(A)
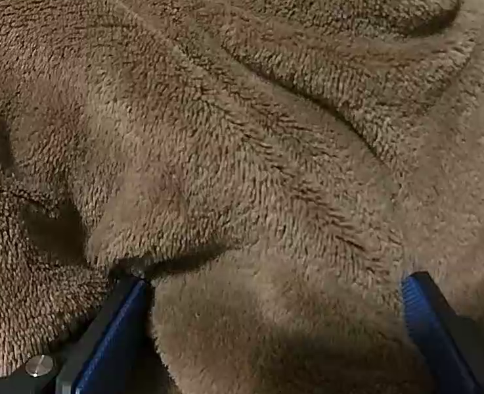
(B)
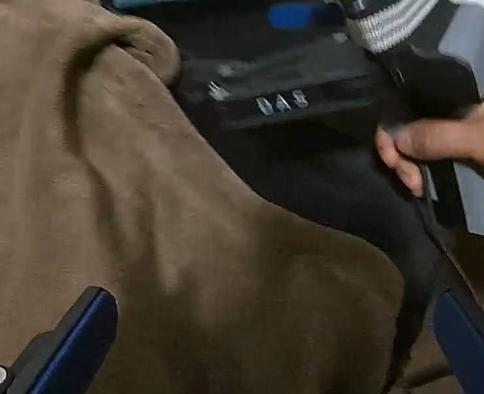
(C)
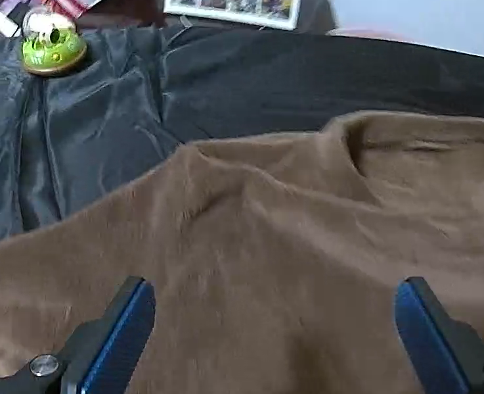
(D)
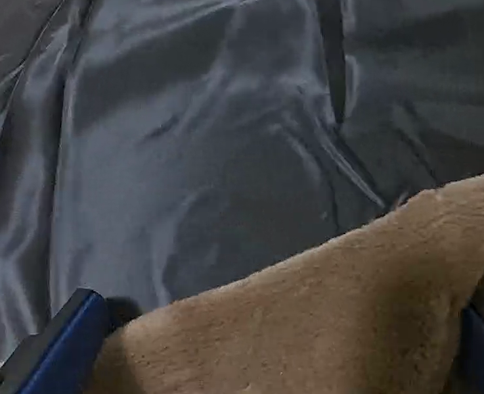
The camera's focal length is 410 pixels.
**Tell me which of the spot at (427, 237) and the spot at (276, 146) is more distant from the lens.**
spot at (276, 146)

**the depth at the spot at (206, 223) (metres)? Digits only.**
0.128

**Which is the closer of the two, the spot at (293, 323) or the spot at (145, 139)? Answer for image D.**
spot at (293, 323)

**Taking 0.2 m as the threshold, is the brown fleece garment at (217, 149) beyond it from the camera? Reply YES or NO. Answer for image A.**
NO

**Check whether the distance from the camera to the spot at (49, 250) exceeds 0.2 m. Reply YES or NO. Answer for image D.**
NO

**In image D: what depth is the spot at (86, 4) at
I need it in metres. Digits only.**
0.179

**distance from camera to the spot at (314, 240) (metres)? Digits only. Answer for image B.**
0.211

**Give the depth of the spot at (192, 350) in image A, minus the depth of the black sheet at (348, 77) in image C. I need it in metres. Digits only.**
-0.299

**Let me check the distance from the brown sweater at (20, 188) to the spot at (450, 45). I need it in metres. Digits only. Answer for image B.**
0.219

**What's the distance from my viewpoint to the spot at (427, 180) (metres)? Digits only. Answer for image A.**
0.109

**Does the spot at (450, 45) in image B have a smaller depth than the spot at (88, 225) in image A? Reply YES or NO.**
NO

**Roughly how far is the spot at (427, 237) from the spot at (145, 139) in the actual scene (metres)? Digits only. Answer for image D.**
0.100

